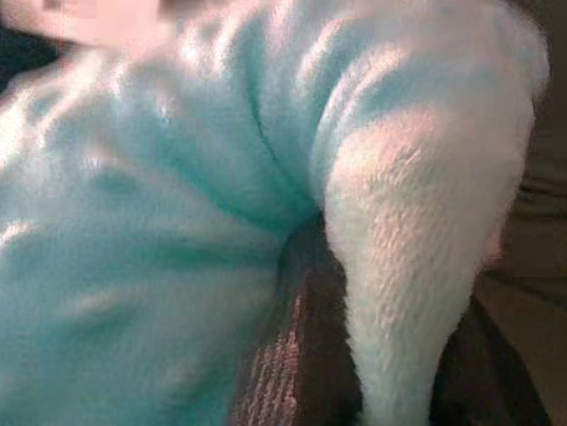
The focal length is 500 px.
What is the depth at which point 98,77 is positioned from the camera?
0.389 feet

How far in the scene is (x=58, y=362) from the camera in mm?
83

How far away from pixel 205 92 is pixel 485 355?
0.239 ft

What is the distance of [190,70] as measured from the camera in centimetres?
10.8

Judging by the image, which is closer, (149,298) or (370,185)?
(370,185)

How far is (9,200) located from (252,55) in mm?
55

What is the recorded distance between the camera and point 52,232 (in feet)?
0.30

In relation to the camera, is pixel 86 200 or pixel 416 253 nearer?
pixel 416 253

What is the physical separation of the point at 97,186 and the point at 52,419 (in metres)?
0.04

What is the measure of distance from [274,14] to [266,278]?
5.4 cm

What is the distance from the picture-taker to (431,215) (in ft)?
0.20

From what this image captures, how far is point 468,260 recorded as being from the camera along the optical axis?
0.199 ft

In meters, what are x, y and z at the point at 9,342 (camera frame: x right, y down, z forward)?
(-0.045, 0.021, 0.085)

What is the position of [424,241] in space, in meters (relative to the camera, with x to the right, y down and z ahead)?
(0.017, 0.003, 0.060)

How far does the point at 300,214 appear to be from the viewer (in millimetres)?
98

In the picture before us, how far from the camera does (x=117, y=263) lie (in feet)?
0.30
